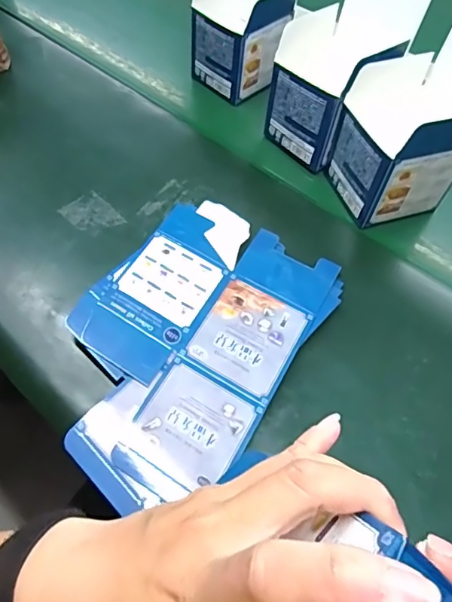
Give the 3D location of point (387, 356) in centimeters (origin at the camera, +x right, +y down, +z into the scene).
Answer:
(13.0, 4.3, 43.9)

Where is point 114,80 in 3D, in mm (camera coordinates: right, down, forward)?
(-136, -272, 580)

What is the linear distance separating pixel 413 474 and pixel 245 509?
0.24 meters

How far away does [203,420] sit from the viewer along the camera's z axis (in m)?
0.39

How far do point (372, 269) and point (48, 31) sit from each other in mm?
518

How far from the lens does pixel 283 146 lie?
1.749ft

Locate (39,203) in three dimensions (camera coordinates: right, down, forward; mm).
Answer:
(-191, -99, 487)

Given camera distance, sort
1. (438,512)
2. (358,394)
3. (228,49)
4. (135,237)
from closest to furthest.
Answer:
(438,512) < (358,394) < (135,237) < (228,49)

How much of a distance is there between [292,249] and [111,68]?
0.34 m

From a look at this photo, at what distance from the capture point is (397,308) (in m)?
0.46

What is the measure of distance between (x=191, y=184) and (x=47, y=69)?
0.27m

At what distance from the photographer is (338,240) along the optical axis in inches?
19.08

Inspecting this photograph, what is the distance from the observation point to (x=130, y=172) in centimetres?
51.1

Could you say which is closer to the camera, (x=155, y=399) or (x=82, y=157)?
(x=155, y=399)

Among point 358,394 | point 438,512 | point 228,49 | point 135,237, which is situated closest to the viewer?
point 438,512

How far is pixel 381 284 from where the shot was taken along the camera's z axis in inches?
18.39

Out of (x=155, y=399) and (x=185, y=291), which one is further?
(x=185, y=291)

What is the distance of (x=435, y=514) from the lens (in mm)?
383

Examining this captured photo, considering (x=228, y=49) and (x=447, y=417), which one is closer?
(x=447, y=417)

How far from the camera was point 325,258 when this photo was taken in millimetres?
460

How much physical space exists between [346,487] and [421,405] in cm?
24.7

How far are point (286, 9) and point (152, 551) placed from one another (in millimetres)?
518

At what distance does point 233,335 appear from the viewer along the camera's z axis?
1.379ft
